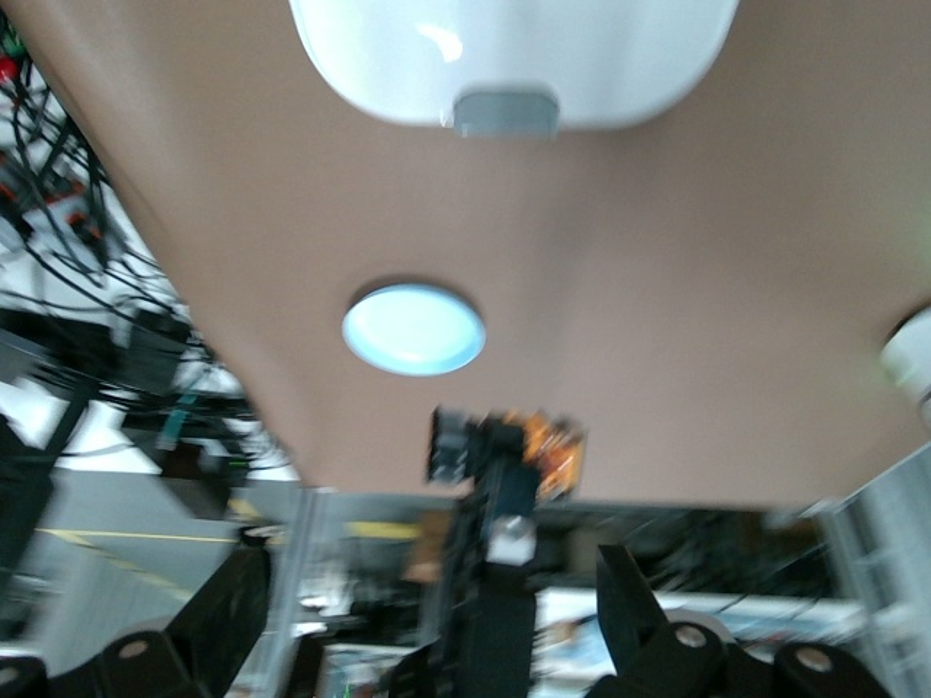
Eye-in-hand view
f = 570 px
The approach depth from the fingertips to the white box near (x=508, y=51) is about 179mm.
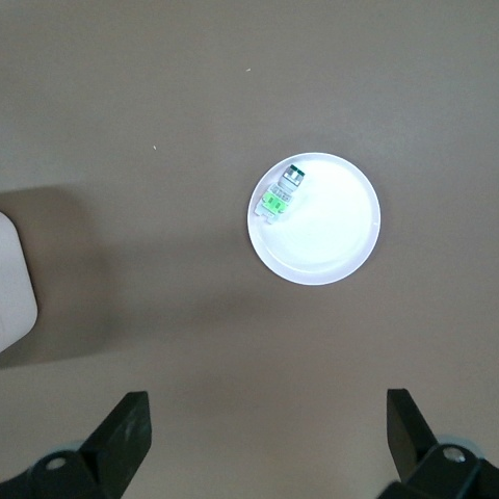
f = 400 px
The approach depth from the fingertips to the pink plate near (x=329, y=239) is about 420mm.
